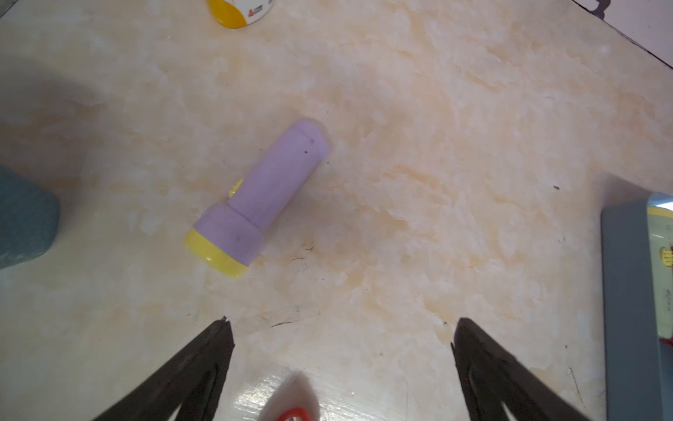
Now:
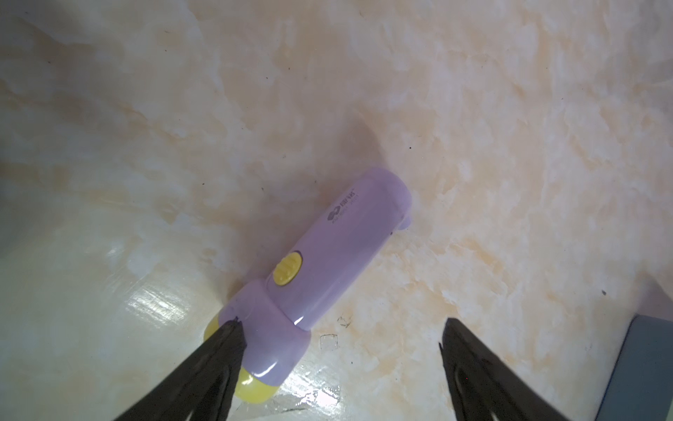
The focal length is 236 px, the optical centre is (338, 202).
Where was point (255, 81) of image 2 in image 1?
[207, 97]
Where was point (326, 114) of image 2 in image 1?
[259, 105]
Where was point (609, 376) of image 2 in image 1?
[600, 264]
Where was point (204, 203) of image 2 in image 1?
[185, 179]
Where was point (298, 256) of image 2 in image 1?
[241, 178]
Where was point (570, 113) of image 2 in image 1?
[458, 57]
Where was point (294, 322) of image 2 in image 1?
[252, 221]
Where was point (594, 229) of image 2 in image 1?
[520, 137]
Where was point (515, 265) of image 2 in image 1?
[450, 179]
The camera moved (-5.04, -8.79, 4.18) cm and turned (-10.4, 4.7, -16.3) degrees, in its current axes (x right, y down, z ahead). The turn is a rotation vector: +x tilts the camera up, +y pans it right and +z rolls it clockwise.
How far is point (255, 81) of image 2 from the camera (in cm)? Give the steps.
In image 1: (207, 97)
Lens distortion: small, but non-square pixels can throw off triangulation
Depth ≈ 13.6 cm
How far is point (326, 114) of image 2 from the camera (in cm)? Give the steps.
In image 1: (259, 105)
Lens distortion: small
Corrected for the turn = (259, 105) rotated by (10.4, -4.7, 16.3) degrees = (269, 22)
Disparity in y = 22 − 114 = -92 px
Pixels from centre = 22 − 202 = -180 px
Depth = (focal length × move down − pixels from centre × move ahead) ÷ disparity = (236 × (-8.79) − (-180) × 4.18) ÷ (-92) = (-2074.44 − (-752.4)) ÷ (-92) = -1322.04 ÷ (-92) = 14.4 cm
